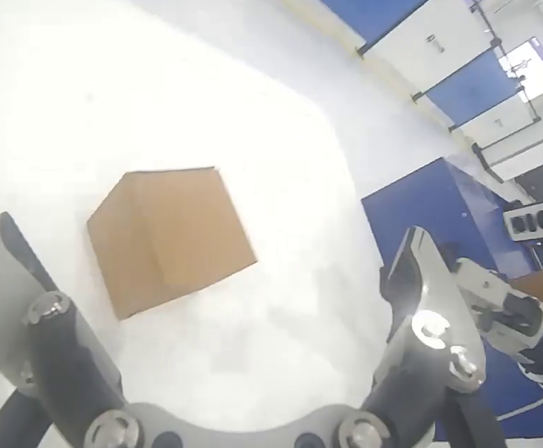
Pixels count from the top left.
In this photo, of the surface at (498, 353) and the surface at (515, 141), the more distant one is the surface at (515, 141).
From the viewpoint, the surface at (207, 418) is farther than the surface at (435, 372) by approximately 189 mm.
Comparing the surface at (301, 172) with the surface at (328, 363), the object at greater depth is the surface at (301, 172).
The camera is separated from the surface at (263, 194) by 438 mm.
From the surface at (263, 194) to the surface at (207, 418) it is 263 mm.
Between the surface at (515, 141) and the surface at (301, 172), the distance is 6126 mm.
